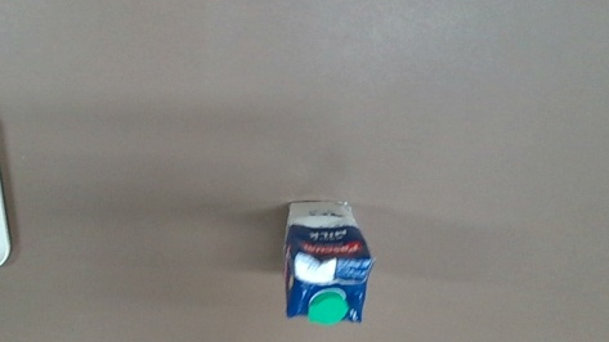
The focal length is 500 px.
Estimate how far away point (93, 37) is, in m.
0.585
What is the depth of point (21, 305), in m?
0.687
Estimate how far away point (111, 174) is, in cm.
62.8
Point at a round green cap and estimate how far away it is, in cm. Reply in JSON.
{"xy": [328, 306], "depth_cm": 43.5}
